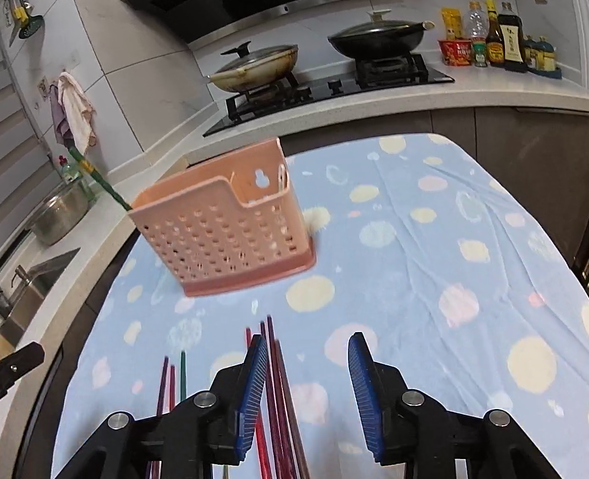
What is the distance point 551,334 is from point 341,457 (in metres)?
0.218

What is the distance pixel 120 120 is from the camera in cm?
74.7

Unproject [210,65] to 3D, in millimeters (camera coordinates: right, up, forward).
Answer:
(-387, 803, 1145)

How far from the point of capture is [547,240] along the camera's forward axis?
258 millimetres

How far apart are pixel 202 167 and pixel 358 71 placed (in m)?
0.816

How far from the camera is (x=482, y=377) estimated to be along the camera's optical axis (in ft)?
0.603

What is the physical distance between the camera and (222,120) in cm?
97.3

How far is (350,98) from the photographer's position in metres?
0.691

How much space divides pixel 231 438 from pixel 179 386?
0.839ft

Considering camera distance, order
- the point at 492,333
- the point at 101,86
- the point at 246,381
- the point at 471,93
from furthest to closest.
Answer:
the point at 101,86
the point at 471,93
the point at 492,333
the point at 246,381

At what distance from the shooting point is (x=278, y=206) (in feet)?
0.985

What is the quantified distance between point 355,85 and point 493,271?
0.725 m

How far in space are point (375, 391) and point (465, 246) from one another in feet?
0.921

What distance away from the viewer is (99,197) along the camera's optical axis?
872 millimetres

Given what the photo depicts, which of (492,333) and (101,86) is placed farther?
(101,86)

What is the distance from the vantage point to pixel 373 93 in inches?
26.75

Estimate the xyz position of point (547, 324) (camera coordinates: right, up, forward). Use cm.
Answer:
(23.6, -7.2, 19.0)

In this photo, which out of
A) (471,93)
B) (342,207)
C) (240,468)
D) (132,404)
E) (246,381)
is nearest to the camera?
(246,381)

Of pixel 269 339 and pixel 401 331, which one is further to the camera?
pixel 269 339

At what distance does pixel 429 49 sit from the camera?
3.079ft

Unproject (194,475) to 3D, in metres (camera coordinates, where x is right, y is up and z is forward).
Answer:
(-0.022, -0.050, 0.045)

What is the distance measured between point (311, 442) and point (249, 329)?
14.2 centimetres

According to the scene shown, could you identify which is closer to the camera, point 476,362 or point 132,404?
point 476,362
